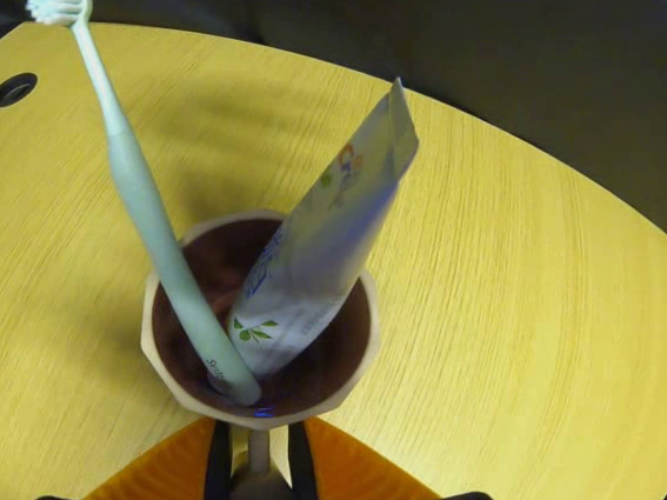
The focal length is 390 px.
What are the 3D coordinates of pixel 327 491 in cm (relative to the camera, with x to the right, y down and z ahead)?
(0.2, 7.7, 8.8)

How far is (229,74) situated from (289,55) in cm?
7.0

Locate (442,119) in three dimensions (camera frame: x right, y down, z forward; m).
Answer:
(0.111, -0.141, 0.340)

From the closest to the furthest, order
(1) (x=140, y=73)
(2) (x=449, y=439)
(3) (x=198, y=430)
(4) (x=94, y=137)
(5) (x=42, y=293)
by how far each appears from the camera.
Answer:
(3) (x=198, y=430)
(5) (x=42, y=293)
(2) (x=449, y=439)
(4) (x=94, y=137)
(1) (x=140, y=73)

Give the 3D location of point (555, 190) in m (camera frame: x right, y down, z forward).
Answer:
(0.233, -0.067, 0.340)

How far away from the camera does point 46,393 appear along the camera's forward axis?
0.166 metres

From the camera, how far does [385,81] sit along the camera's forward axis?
13.41 inches

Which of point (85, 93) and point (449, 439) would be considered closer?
point (449, 439)

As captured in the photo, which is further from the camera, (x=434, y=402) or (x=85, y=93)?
(x=85, y=93)

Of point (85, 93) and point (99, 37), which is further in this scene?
point (99, 37)

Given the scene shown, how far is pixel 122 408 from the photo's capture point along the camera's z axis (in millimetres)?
177

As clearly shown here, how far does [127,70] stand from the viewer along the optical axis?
0.935 feet

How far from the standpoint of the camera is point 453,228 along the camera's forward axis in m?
0.287

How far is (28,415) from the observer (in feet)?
0.510

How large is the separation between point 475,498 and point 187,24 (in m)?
0.442

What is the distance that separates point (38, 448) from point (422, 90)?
455mm

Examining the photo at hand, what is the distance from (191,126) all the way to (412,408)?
0.284 m

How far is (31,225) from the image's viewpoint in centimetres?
20.5

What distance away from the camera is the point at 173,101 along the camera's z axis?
28.0cm

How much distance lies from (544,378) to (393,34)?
1.075 feet

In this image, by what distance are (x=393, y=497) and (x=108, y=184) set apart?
10.58 inches

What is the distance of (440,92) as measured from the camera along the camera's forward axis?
329 millimetres

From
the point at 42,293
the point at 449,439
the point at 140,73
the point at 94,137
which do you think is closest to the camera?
the point at 42,293
